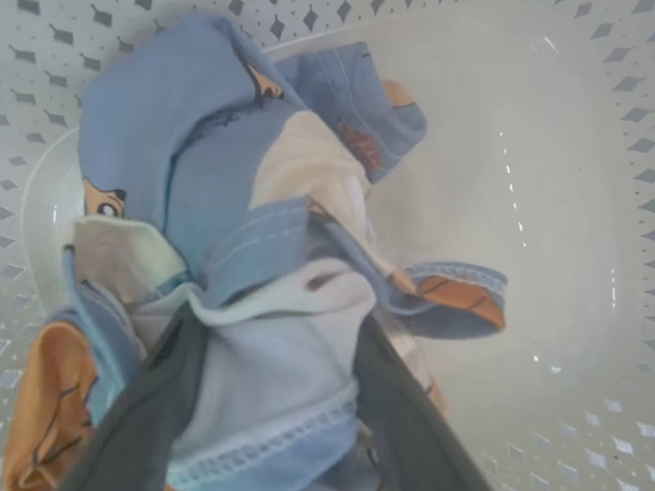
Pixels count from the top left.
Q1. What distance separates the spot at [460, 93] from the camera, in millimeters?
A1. It's 160 millimeters away.

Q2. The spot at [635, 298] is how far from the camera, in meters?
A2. It's 0.169 meters away.

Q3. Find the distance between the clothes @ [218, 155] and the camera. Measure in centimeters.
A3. Roughly 9.9 centimeters.

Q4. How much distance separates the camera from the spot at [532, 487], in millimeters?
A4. It's roughly 165 millimeters from the lens.

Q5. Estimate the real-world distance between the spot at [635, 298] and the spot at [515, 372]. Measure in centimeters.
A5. About 5.4 centimeters.

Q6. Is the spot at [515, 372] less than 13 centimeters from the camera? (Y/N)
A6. N

